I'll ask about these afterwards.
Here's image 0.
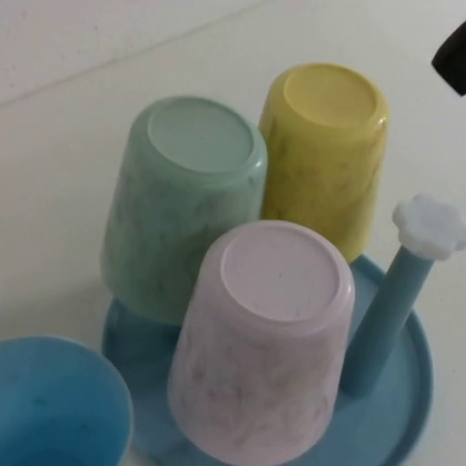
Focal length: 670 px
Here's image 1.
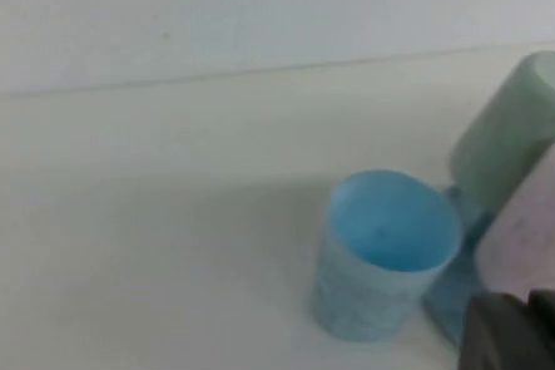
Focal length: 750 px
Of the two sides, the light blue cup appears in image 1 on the right.
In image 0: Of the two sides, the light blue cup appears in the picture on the left.
